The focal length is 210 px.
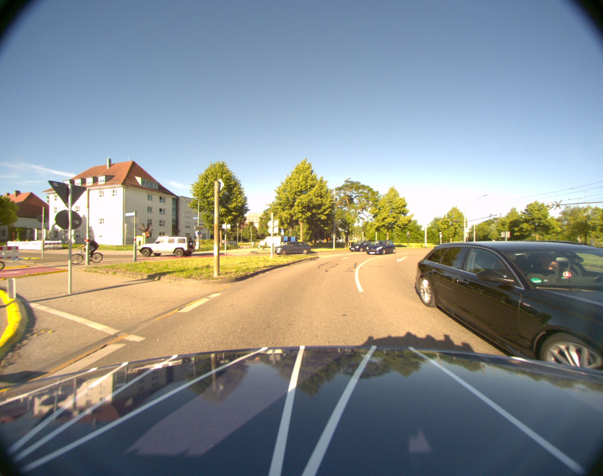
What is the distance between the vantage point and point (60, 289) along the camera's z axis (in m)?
7.27

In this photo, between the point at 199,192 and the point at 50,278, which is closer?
the point at 50,278

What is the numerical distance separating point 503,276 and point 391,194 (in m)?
38.8

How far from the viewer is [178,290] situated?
7047mm

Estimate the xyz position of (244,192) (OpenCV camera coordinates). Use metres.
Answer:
(-7.92, -6.46, 28.75)

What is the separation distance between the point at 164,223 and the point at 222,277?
49.2m

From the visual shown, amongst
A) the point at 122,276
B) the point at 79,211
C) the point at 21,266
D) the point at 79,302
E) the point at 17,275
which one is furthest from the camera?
the point at 79,211

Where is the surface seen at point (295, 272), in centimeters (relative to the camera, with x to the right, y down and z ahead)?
(-39, 165, 1104)

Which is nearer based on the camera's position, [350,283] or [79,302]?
[79,302]

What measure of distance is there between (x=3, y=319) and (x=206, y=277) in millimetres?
4760

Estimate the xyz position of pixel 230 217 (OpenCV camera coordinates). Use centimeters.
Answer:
(-963, -310, 2832)

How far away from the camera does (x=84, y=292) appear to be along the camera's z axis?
22.5 ft

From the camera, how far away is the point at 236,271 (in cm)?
978

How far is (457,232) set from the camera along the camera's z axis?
50.5m

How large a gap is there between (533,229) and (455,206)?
14.3 meters

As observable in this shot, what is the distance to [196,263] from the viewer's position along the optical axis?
1335cm

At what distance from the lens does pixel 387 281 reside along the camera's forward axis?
865 centimetres

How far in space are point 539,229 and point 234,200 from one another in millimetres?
56059

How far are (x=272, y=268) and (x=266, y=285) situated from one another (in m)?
3.77

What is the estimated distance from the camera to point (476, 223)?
41.9m

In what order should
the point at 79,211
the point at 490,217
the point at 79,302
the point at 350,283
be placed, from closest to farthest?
1. the point at 79,302
2. the point at 350,283
3. the point at 490,217
4. the point at 79,211

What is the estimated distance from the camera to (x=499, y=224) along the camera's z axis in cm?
4986

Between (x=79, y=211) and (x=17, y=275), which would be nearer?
(x=17, y=275)
